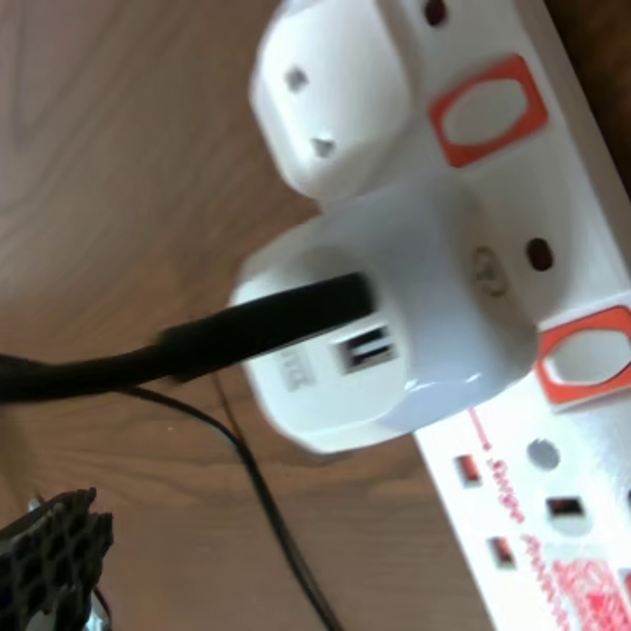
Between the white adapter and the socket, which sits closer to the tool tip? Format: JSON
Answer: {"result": "white adapter"}
